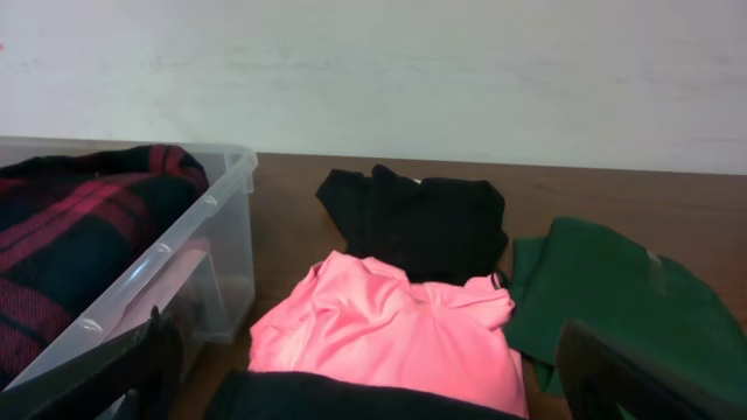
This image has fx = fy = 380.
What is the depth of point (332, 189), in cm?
45.6
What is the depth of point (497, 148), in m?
0.595
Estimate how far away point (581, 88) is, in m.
0.538
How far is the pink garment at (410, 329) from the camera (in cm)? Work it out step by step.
True size ~ 17.2 cm
Opposite edges: (276, 307), (507, 346)
Size in pixels = sqrt((507 - 276)**2 + (346 - 307)**2) = 234 px
Distance from the camera = focal length * true size / size in pixels = 380 * 17.2 / 234 = 27.9 cm
